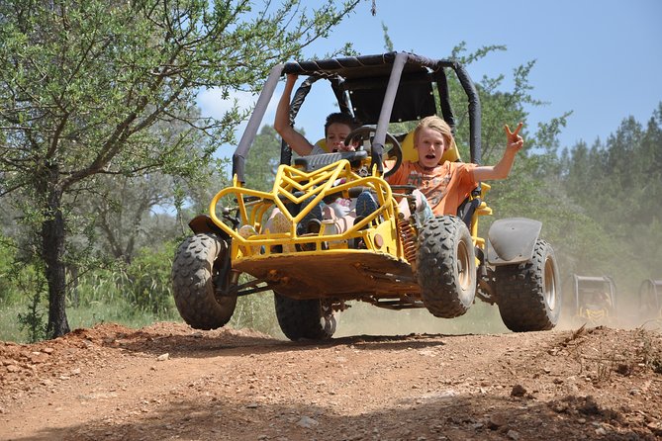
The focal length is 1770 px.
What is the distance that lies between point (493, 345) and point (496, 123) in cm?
2875

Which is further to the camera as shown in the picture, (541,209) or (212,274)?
(541,209)

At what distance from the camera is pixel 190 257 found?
1394 cm

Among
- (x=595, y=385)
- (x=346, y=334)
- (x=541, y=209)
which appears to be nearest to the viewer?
(x=595, y=385)

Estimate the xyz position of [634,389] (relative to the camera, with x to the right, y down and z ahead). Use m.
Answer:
(1.68, 0.94, 9.80)

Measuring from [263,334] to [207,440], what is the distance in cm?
1229

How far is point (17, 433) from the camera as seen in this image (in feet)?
31.9

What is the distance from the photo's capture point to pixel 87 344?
14701mm

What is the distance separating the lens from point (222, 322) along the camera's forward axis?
14.5m

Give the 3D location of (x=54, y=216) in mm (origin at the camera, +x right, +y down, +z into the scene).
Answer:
(-2818, -45, 18041)

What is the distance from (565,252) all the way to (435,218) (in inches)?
2499

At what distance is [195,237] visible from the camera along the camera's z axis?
14.3m

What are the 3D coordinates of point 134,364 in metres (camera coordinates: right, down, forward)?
(-1.49, 1.09, 13.35)

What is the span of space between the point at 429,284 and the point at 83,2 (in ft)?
16.2

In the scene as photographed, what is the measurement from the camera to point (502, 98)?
147ft

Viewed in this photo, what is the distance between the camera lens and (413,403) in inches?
386

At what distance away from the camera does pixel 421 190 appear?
51.4 feet

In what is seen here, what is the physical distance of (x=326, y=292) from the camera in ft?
49.6

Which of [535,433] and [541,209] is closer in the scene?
[535,433]

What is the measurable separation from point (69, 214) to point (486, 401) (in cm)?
995

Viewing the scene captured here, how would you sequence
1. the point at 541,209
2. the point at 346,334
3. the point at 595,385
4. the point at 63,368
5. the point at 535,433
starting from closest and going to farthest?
the point at 535,433 < the point at 595,385 < the point at 63,368 < the point at 346,334 < the point at 541,209

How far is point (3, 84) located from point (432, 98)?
14.1 feet

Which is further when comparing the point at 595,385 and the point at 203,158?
the point at 203,158
